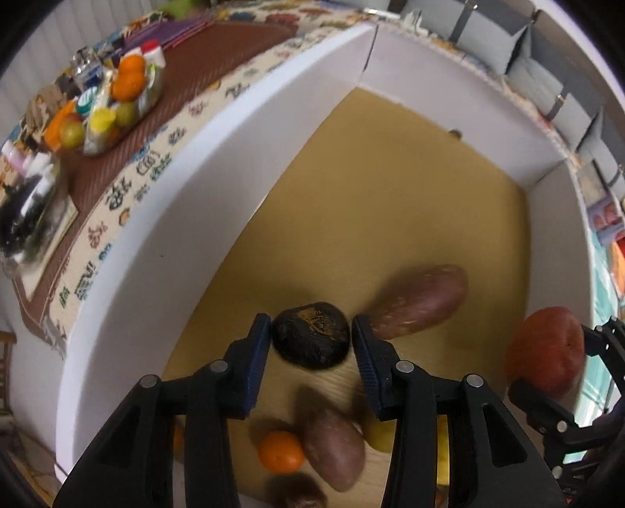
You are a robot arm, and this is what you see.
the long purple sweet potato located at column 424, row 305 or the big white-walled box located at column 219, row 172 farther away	The long purple sweet potato.
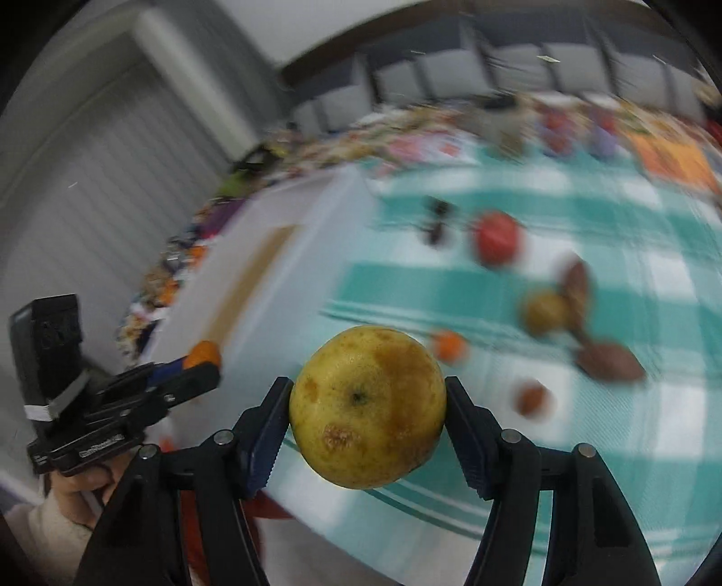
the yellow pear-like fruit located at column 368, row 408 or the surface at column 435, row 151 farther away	The surface at column 435, row 151.
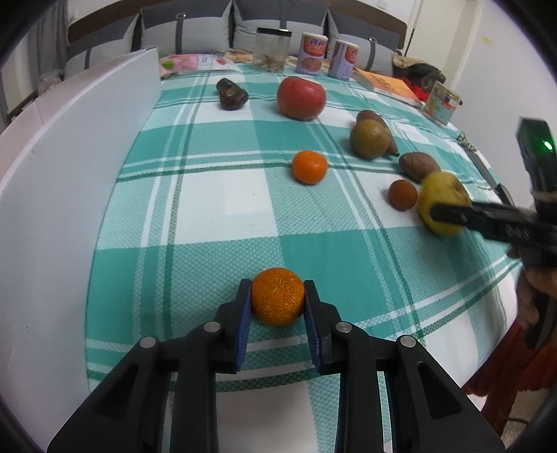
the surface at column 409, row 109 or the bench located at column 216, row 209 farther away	The surface at column 409, row 109.
